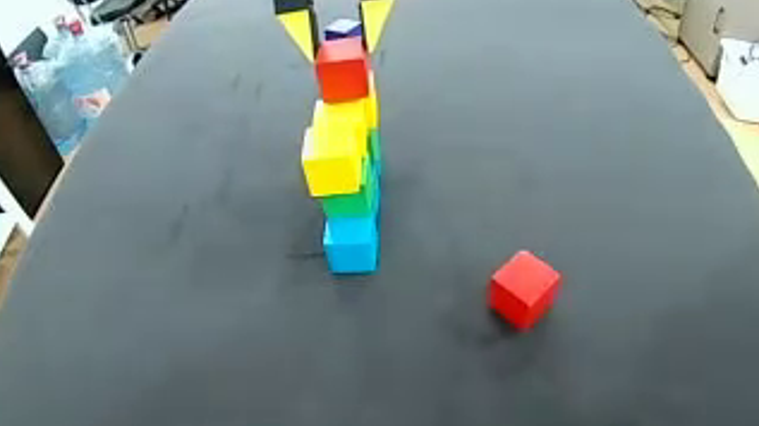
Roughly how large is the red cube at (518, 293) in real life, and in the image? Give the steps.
Real span ~ 4.2 cm
Edge pixels: (498, 314), (547, 265)
Apparent span = sqrt((547 - 498)**2 + (314 - 265)**2) = 69 px
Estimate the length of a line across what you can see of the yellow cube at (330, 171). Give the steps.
Real span ~ 3.7 cm
Edge pixels: (328, 194), (335, 132)
Apparent span = sqrt((335 - 328)**2 + (194 - 132)**2) = 62 px
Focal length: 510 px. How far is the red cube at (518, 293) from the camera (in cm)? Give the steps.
Distance = focal length * real span / apparent span = 510 * 4.2 / 69 = 31.0 cm
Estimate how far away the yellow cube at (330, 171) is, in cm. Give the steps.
Distance = focal length * real span / apparent span = 510 * 3.7 / 62 = 30.4 cm
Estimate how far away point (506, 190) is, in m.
0.377
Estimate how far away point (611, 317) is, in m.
0.307
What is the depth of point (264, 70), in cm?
50.7
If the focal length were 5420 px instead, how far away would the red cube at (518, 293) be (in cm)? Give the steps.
Distance = focal length * real span / apparent span = 5420 * 4.2 / 69 = 329.9 cm
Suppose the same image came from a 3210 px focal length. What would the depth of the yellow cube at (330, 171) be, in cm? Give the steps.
Distance = focal length * real span / apparent span = 3210 * 3.7 / 62 = 191.6 cm
